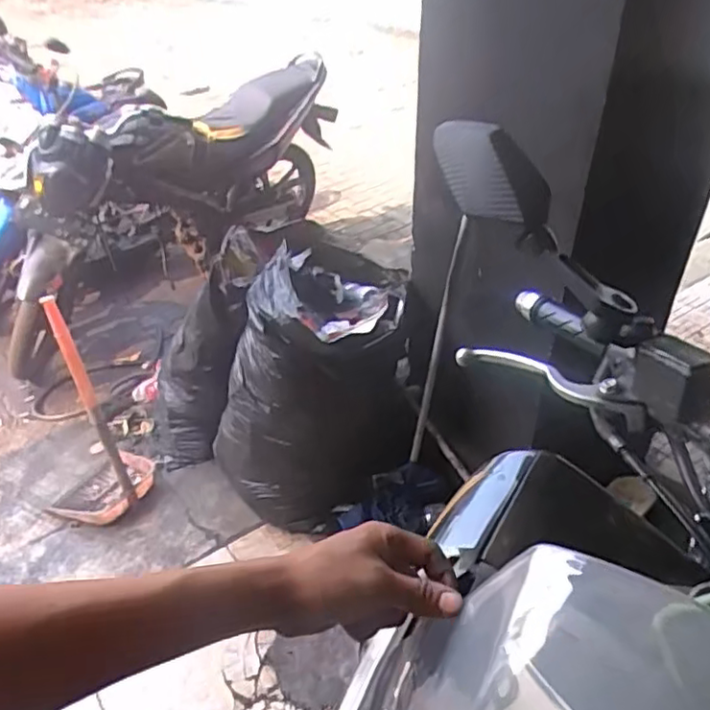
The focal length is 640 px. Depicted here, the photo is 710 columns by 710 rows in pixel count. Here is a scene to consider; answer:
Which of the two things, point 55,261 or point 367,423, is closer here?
point 367,423

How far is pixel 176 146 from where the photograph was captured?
233.6 cm

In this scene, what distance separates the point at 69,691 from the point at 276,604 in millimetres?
132

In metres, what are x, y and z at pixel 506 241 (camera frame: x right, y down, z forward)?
(0.288, -0.216, 1.222)

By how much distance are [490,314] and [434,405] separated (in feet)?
1.009

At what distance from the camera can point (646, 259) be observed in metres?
1.407

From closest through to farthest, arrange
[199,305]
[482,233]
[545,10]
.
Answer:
[545,10], [482,233], [199,305]

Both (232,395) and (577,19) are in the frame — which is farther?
(232,395)

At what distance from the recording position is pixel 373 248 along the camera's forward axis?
228.5 cm

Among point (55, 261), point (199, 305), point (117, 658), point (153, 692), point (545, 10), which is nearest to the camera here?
point (117, 658)

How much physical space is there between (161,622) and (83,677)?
2.13 inches

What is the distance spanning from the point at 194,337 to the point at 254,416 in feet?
0.964

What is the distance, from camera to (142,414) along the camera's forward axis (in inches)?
88.75

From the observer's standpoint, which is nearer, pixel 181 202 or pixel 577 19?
pixel 577 19

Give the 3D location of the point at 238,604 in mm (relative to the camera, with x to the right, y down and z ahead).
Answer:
(-75, 162, 414)

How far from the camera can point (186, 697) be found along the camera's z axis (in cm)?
138.1

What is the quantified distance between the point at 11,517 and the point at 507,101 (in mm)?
1735

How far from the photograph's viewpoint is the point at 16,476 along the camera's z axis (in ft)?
6.823

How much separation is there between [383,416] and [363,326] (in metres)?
0.235

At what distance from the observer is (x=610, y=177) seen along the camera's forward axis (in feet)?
3.923

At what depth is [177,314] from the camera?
287.7 cm

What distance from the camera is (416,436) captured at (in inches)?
63.14

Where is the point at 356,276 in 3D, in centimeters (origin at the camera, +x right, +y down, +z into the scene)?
(0.4, -20.0, 164.3)
